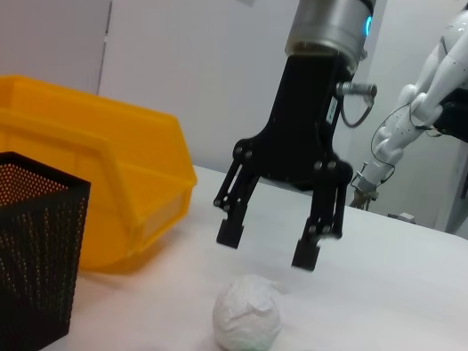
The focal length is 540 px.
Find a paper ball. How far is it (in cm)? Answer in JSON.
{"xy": [247, 313], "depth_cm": 37.1}
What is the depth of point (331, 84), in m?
0.45
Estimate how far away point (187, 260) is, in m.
0.52
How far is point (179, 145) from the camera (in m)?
0.55
